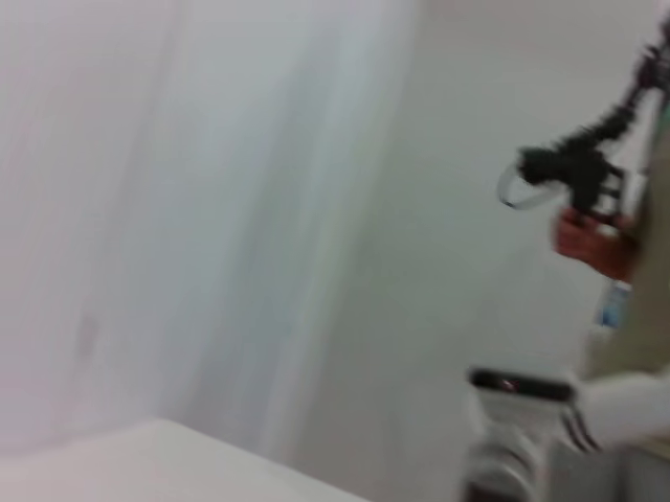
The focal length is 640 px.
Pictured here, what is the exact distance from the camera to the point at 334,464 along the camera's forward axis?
6.023 feet

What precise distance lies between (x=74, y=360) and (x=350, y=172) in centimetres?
97.1

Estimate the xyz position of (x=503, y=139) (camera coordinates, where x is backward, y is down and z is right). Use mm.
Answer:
(-1839, -330, 501)

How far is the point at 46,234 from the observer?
627 millimetres

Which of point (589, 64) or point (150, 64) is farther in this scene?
point (589, 64)

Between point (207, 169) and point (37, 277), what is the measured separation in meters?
0.317

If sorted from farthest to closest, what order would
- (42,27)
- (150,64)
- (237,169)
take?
(237,169) > (150,64) > (42,27)

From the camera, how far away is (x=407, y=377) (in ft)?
5.993

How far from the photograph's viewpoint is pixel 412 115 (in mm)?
1876

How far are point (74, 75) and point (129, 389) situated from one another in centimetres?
42.7

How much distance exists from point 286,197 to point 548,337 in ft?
3.209

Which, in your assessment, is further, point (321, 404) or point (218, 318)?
point (321, 404)

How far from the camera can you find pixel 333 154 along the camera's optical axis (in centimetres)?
140.2

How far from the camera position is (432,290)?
1.837 m

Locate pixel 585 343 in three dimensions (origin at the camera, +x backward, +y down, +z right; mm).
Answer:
(-1780, 248, 712)

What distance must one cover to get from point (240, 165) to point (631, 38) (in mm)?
1367

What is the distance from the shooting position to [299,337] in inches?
60.44

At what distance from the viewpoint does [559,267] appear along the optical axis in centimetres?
179.9

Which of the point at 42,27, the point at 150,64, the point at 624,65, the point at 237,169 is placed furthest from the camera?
the point at 624,65

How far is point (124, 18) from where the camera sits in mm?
653

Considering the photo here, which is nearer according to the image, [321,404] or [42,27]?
[42,27]

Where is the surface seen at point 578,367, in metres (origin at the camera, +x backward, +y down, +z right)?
(-1.778, 0.315, 0.691)

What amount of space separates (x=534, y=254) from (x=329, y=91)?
86.1 centimetres
